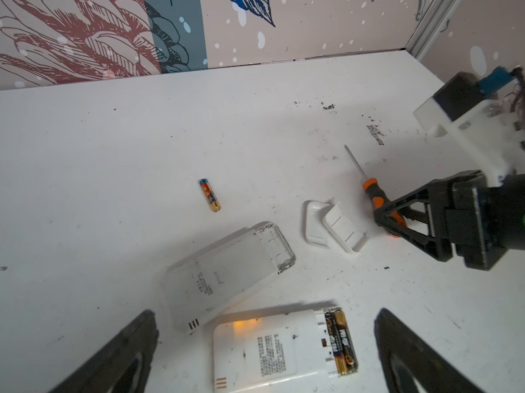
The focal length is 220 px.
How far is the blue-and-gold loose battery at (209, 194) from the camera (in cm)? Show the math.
Actual size ≈ 4.4 cm
Opposite edges: (202, 179), (217, 211)
Apparent size = √((217 − 202)² + (211 − 179)²) = 35 px
Distance from the camera = focal length × actual size ÷ apparent size = 220 × 4.4 ÷ 35 = 27.7 cm
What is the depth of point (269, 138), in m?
0.340
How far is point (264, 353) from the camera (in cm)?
18.7
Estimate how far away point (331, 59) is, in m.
0.494
